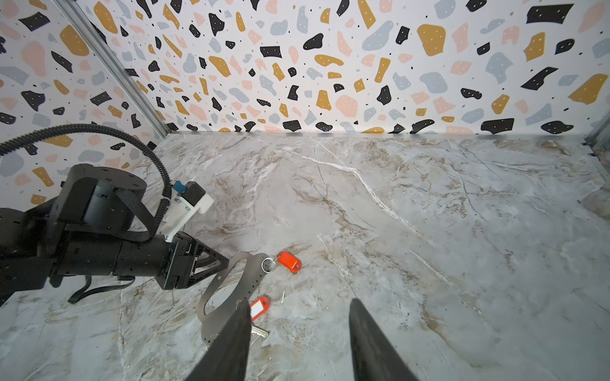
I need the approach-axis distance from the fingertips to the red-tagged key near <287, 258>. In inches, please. 9.0in from the fingertips.
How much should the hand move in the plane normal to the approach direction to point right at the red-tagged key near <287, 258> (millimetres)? Move 20mm left and 191mm down.
